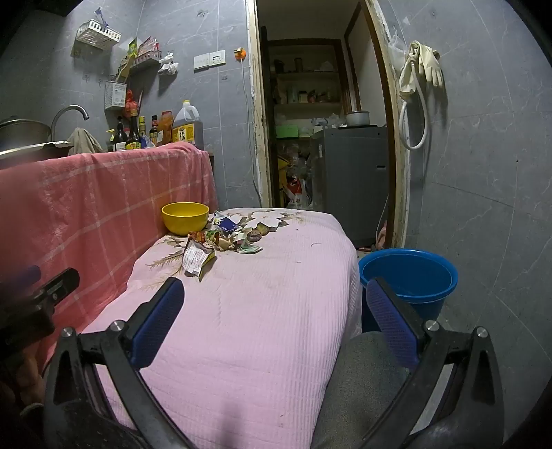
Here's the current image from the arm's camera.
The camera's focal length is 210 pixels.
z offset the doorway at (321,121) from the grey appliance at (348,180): 80.0 centimetres
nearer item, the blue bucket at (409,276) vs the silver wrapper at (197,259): the silver wrapper
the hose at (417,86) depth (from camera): 64.2 centimetres
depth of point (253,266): 36.1 centimetres
